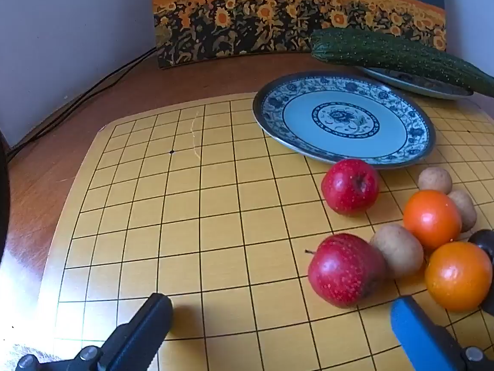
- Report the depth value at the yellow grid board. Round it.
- 0.15 m
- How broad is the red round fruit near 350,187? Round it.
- 0.03 m
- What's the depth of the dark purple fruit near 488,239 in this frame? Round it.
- 0.11 m
